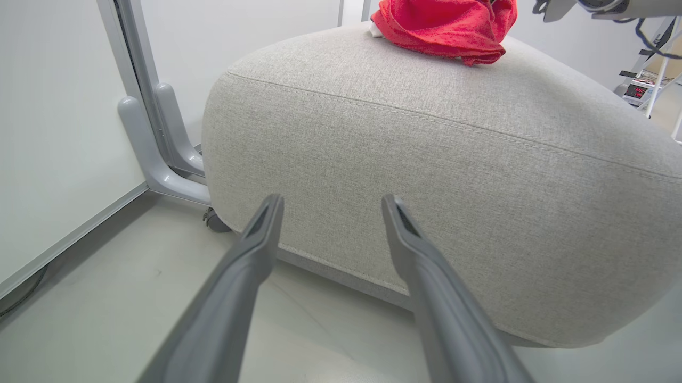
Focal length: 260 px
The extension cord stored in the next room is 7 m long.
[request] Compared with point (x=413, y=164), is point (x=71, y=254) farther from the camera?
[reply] yes
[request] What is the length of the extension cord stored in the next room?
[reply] The extension cord is 7 m long.
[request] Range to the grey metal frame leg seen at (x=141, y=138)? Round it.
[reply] I'd estimate 19in.
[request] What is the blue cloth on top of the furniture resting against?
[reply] The cloth is red, not blue.
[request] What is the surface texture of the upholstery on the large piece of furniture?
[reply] The upholstery has a finely woven, slightly flecked texture.
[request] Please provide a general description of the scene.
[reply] A large upholstered piece of furniture stands on a smooth, pale floor beside white panels with grey metal supports. A piece of fabric rests on top of it, and part of a robotic-looking device is visible at the upper right. Two grey gripper fingers extend into view from the bottom.
